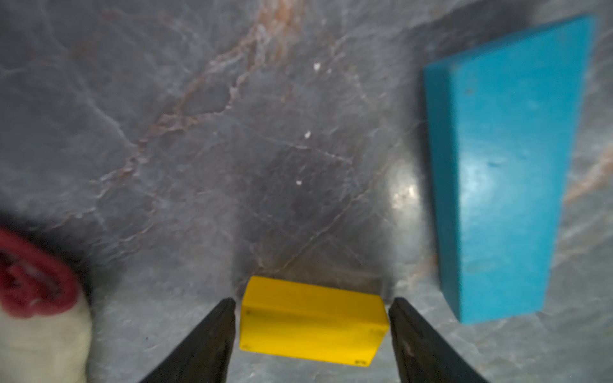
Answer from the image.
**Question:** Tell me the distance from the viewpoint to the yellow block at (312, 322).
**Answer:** 8.4 cm

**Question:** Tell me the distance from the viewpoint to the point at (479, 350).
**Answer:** 11.6 cm

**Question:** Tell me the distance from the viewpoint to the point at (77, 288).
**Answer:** 8.1 cm

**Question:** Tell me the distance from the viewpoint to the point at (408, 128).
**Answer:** 6.8 cm

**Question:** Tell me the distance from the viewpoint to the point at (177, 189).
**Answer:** 7.7 cm

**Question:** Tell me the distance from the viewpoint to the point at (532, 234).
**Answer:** 6.7 cm

